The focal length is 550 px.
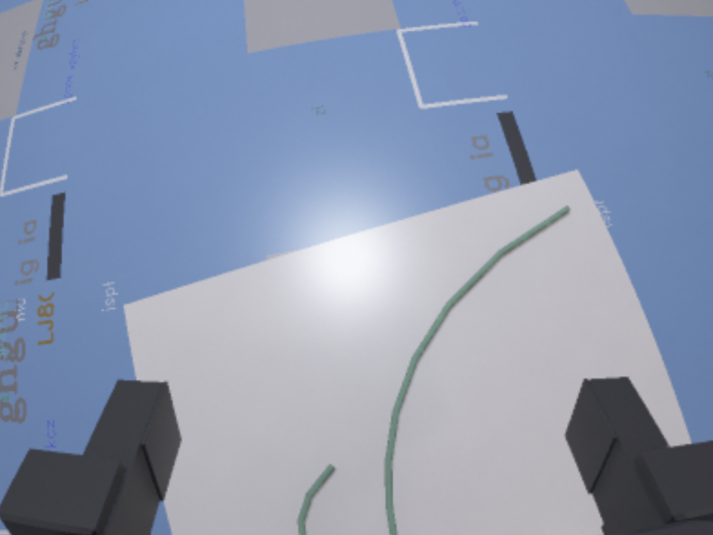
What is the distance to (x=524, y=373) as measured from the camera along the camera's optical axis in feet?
0.76

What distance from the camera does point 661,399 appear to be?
223mm

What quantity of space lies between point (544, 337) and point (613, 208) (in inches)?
3.15

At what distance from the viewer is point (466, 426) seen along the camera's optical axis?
0.23 meters

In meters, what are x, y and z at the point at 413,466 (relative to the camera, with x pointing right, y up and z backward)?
(0.024, -0.084, -0.220)

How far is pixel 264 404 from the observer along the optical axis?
232 mm

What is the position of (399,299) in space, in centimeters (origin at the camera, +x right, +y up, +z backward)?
(1.9, -1.4, -24.6)

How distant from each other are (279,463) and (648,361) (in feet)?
0.57

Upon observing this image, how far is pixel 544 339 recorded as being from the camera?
0.24m

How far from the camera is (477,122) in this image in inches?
10.93

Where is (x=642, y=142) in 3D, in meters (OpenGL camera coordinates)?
(0.159, 0.069, -0.271)

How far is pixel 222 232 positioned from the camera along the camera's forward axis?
26.2 centimetres

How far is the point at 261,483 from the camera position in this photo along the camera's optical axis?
22.0cm

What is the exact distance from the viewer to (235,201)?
0.878 feet
